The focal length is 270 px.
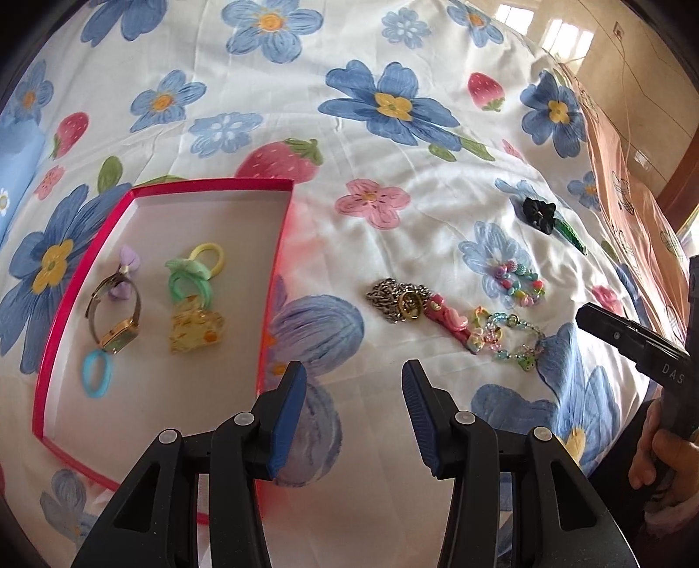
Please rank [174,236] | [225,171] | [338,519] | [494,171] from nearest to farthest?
[338,519] < [174,236] < [225,171] < [494,171]

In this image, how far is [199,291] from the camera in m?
0.181

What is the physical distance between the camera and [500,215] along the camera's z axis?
300 mm

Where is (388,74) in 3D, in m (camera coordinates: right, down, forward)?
(0.070, -0.453, 0.400)

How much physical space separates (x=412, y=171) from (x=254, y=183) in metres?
0.200

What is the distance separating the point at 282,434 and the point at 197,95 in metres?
0.511

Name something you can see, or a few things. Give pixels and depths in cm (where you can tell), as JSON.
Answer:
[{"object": "pink heart clip", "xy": [452, 321], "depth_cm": 20.2}, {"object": "black scrunchie", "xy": [539, 214], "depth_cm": 31.2}, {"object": "pink cloth", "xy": [629, 192]}, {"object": "bead bracelet", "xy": [517, 282]}, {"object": "watch", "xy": [116, 323]}, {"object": "red-rimmed tray", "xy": [279, 244], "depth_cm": 19.5}]

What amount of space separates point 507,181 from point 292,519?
53.5 cm

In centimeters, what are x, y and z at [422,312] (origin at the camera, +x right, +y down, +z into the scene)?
(5.6, 1.1, 21.6)

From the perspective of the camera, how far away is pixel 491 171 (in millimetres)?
389

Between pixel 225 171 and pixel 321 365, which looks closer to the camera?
pixel 321 365

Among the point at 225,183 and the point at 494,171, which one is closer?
the point at 225,183

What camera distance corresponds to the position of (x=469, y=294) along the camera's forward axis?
0.769ft

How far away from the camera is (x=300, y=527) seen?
11.2 centimetres

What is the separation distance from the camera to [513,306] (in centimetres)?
23.8

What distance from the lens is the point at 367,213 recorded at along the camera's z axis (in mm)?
270

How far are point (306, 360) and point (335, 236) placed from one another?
0.408 ft

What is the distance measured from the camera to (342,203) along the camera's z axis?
0.900 feet
